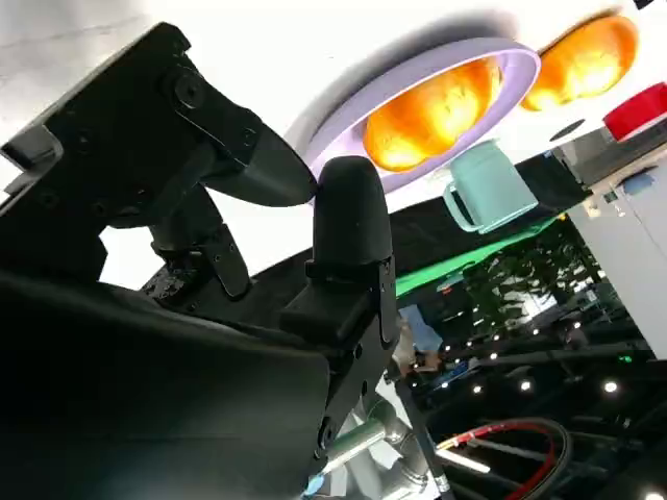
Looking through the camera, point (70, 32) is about 13.4 centimetres away.
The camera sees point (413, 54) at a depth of 24.2 centimetres.
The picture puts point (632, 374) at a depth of 406.2 centimetres.
